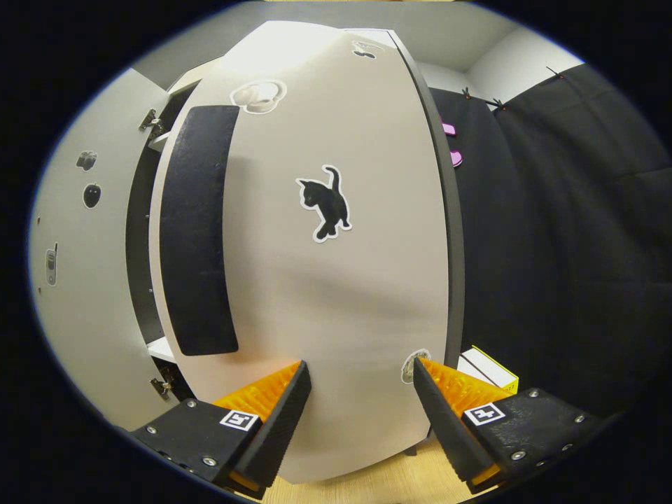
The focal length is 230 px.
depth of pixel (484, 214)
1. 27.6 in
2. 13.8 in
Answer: 1.
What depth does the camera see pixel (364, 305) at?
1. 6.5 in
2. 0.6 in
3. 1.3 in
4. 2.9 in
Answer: 1.
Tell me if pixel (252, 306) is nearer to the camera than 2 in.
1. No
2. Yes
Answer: 1.
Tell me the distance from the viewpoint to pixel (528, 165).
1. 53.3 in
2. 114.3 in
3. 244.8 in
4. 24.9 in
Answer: 4.
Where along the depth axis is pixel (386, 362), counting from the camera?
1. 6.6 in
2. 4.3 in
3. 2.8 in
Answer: 1.
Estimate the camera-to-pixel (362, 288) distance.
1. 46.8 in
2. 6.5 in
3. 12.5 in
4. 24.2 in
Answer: 2.
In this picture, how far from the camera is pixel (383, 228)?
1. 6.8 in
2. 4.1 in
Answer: 1.
